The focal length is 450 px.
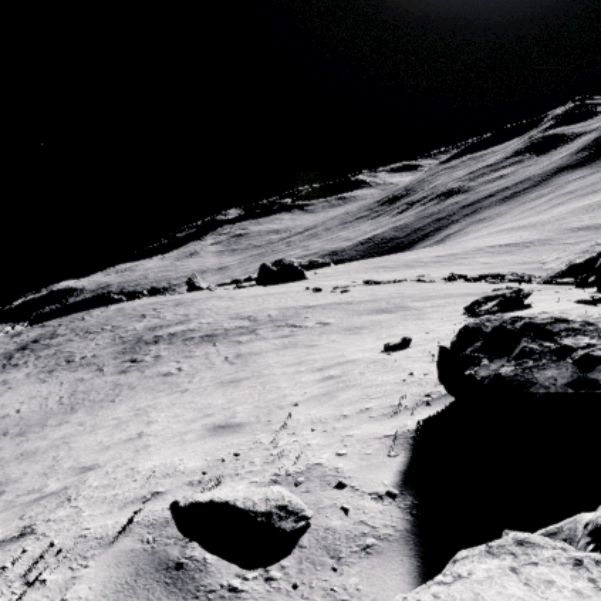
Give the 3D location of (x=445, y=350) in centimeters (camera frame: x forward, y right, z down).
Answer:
(396, 120, 41)

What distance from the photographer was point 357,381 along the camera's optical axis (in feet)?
21.8

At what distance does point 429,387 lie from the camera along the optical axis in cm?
502

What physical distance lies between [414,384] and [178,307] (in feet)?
112

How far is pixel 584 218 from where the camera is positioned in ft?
203

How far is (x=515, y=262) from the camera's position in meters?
41.6

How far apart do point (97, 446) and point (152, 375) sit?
26.0 ft

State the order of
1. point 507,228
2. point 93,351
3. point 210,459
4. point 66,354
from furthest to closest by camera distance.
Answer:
point 507,228, point 66,354, point 93,351, point 210,459

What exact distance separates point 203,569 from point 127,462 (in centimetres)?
429

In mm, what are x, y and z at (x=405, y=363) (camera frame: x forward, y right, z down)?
(6876, 1508, 910)

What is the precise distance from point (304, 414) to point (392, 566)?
3.50 m

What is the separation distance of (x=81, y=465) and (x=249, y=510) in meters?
6.81

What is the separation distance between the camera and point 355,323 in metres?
16.5

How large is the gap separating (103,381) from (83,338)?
19337mm

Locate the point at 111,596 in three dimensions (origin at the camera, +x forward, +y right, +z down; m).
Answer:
(2.55, -1.07, 1.66)

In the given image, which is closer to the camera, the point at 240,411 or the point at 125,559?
the point at 125,559

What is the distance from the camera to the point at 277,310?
24.8 m

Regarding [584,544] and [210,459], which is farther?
[210,459]

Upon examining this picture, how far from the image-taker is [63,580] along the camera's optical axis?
2.81 meters

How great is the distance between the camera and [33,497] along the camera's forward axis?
6.33 m

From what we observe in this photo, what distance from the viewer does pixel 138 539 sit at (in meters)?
3.07

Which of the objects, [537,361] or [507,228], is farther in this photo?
[507,228]

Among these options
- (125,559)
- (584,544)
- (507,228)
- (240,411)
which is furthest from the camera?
(507,228)
